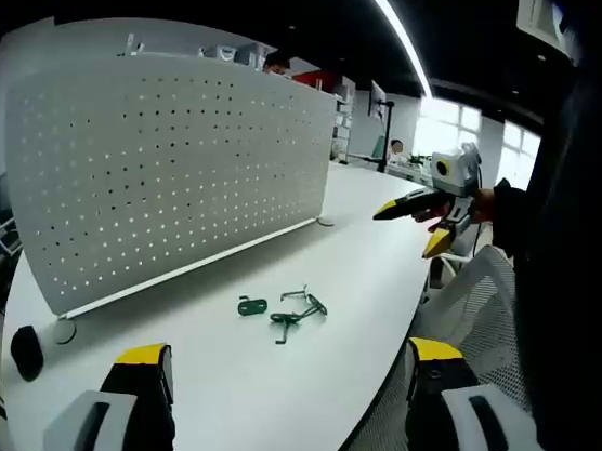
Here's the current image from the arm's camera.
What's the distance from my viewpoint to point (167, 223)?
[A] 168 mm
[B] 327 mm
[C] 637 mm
B
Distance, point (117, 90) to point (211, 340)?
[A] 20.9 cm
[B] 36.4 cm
B
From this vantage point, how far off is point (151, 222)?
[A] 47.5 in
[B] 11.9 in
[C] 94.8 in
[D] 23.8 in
B
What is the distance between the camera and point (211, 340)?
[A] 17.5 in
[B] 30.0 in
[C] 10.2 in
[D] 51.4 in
C
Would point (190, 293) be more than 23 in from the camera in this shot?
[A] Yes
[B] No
B
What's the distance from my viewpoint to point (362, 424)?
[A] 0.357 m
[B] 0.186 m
B
